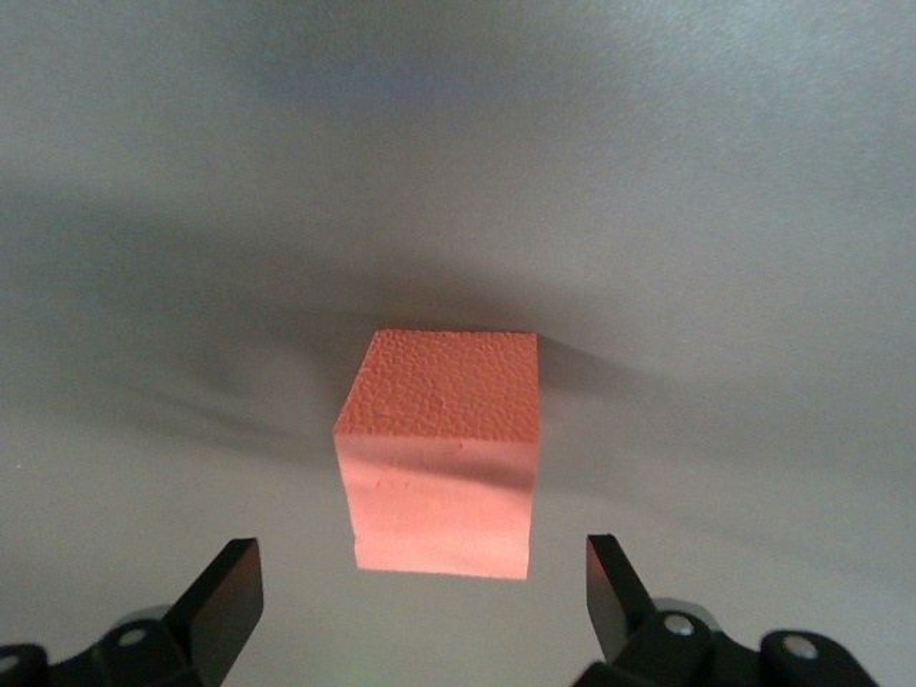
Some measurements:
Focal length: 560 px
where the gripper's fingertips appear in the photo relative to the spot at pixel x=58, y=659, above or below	above
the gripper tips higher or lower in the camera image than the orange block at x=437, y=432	lower
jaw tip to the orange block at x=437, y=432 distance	0.035 m
